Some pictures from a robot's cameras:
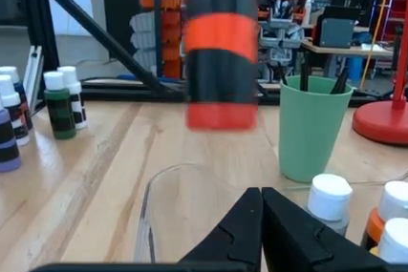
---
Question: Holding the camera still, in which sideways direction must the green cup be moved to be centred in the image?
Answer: left

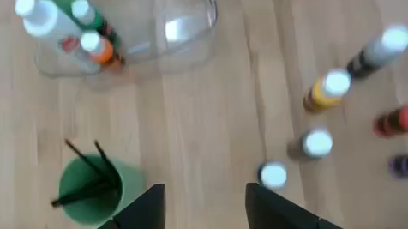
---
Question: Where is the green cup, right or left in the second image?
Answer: left

